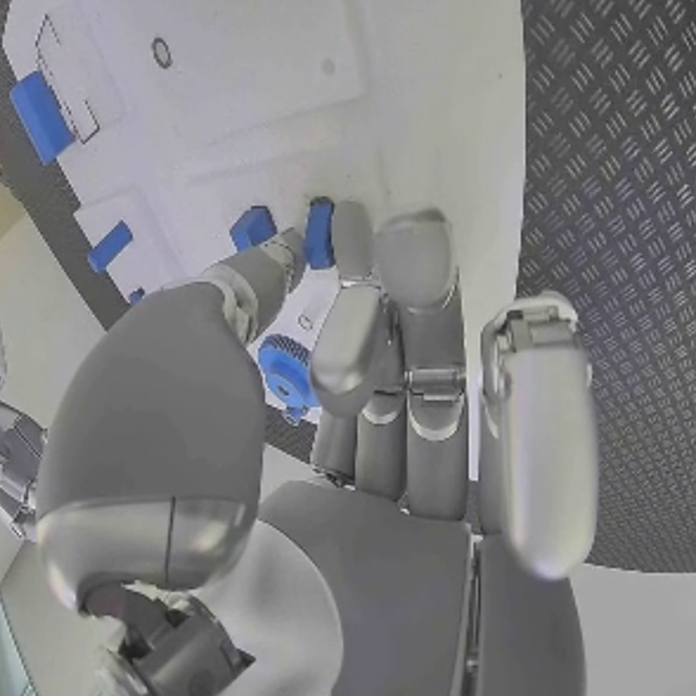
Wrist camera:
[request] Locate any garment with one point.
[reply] Garment not visible
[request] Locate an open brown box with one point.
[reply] No open brown box in view
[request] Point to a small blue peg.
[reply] [318, 230]
